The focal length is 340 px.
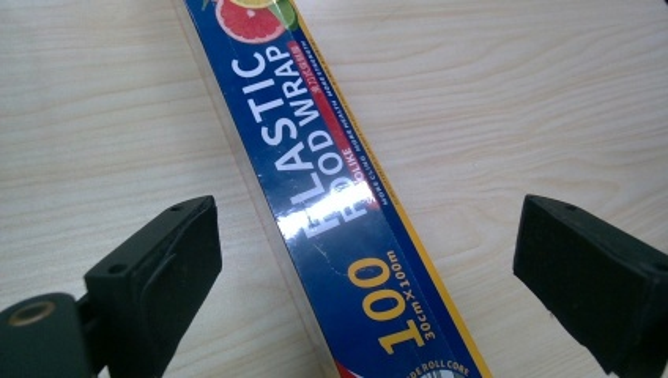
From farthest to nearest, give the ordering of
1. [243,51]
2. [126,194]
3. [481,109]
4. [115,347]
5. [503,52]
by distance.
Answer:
[503,52], [481,109], [126,194], [243,51], [115,347]

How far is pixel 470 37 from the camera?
0.259m

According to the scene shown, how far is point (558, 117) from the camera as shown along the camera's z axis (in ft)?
0.822

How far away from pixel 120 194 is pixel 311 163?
0.338 ft

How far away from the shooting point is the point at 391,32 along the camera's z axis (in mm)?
244

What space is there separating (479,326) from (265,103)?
0.160m

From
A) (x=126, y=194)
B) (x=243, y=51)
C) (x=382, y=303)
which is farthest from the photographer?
(x=126, y=194)

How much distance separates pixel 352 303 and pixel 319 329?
15mm

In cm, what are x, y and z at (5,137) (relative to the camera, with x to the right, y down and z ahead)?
(-16.0, -2.5, 16.6)

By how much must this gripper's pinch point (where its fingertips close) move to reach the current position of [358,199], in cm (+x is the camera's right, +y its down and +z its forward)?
(0.0, -0.4, 1.9)

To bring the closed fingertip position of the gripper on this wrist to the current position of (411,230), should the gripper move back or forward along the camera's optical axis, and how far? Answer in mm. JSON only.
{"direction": "forward", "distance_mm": 22}

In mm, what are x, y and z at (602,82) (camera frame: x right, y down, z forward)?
(217, -86, 275)

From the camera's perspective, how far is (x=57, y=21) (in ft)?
0.630

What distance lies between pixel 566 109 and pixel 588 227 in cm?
22.6

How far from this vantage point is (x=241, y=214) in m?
0.177

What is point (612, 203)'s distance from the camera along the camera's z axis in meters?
0.234

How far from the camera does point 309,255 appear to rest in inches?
4.88

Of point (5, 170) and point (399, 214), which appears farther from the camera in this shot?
point (5, 170)

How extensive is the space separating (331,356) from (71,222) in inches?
5.35

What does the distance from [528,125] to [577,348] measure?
5.70 inches

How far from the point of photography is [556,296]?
0.269ft

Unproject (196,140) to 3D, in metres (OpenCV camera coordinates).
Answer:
(-0.075, -0.026, 0.186)

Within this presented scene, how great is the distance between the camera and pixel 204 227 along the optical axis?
8.6 centimetres

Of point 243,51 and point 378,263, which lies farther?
point 243,51

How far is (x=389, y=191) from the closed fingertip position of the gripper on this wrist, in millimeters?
29

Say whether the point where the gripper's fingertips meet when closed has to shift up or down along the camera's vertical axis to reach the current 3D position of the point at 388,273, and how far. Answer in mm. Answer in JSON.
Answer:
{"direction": "down", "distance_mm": 23}

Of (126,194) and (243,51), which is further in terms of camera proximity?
(126,194)
